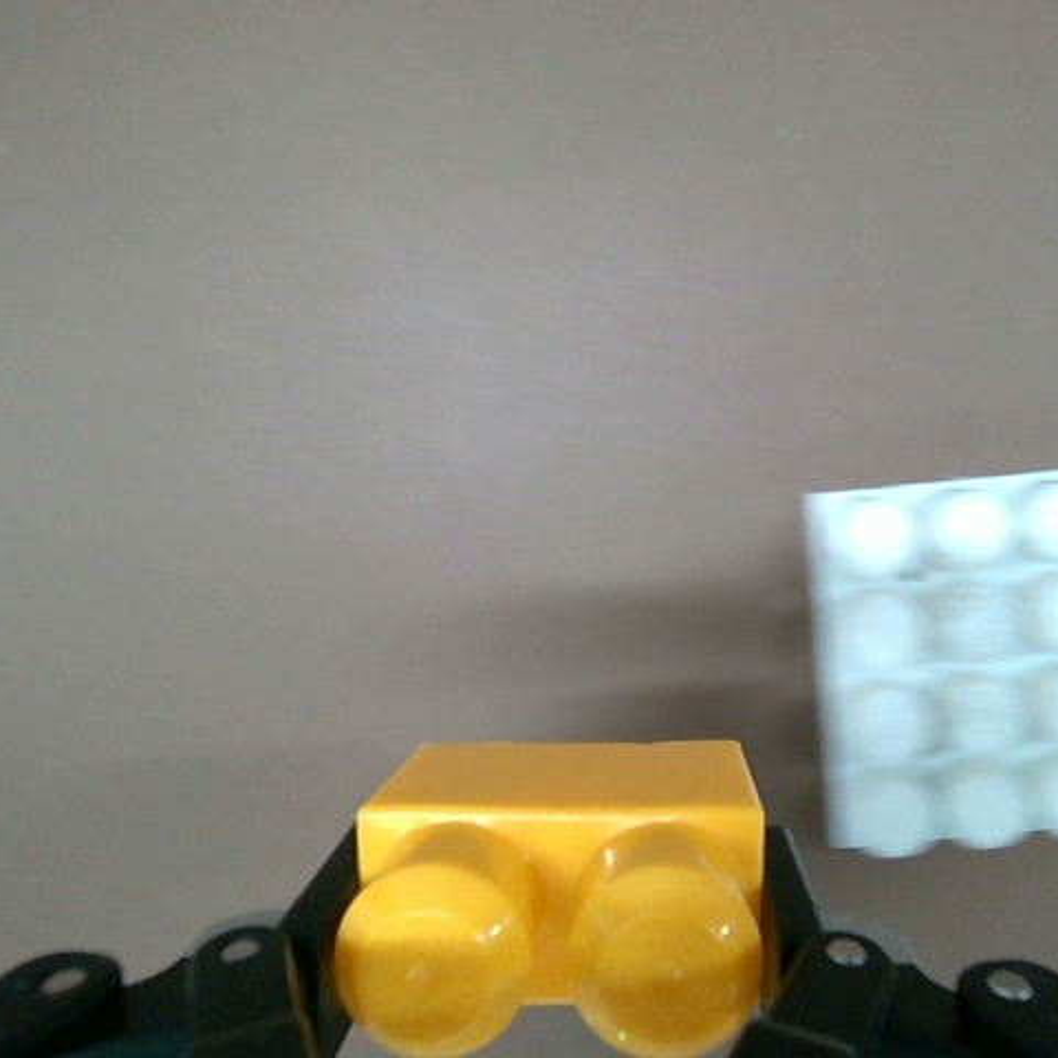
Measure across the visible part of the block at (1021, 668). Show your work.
True span ≈ 12.2 cm
Edges: (1005, 476), (1035, 830)
Apparent span = √((1035 − 1005)² + (830 − 476)²) = 355 px
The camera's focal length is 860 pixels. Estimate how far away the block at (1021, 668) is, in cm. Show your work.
Distance = focal length × true span / apparent span = 860 × 12.2 / 355 = 29.6 cm
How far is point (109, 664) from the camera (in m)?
0.31
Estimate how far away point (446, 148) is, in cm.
29.1
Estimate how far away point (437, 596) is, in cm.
30.5
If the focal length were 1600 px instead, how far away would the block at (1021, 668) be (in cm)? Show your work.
Distance = focal length × true span / apparent span = 1600 × 12.2 / 355 = 55.0 cm
